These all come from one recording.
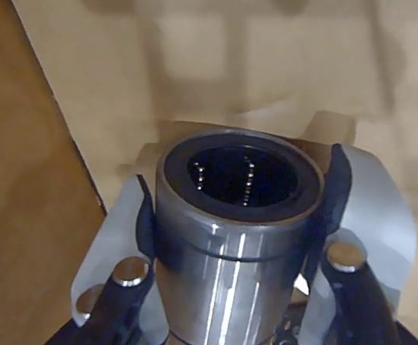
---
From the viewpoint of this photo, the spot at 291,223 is 9.3 centimetres away.
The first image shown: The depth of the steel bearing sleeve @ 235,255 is 9.5 centimetres.
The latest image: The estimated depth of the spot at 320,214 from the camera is 10.0 centimetres.
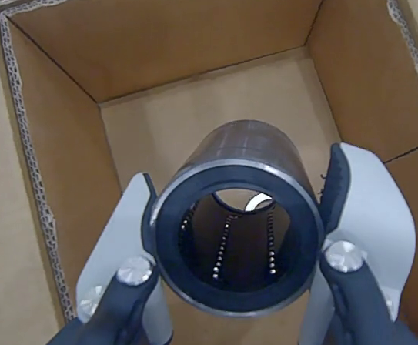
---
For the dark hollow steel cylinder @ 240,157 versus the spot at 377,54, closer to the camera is the dark hollow steel cylinder @ 240,157.
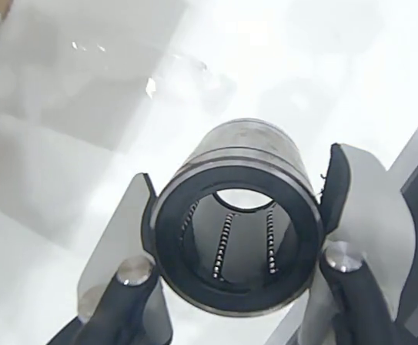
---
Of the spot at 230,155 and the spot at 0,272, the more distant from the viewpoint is the spot at 0,272.
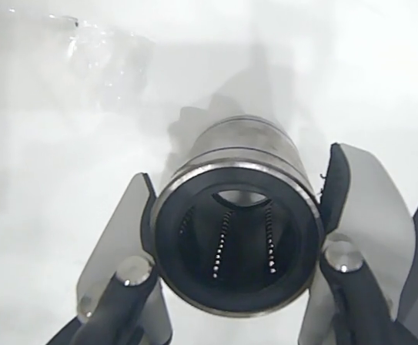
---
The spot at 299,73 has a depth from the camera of 15.5 centimetres.
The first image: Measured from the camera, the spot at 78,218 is 15.5 centimetres away.
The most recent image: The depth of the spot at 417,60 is 15.0 centimetres.
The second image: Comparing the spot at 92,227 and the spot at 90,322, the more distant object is the spot at 92,227.
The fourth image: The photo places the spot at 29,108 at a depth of 16.6 centimetres.
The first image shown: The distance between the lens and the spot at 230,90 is 12.3 centimetres.
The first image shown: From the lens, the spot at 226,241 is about 9.3 centimetres away.
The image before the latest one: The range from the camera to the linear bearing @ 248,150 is 10.4 centimetres.
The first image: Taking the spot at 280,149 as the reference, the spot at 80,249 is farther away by 3.8 centimetres.
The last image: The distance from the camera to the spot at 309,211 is 9.7 centimetres.
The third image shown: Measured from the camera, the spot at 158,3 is 29.5 centimetres away.
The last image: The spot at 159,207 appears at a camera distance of 10.0 centimetres.
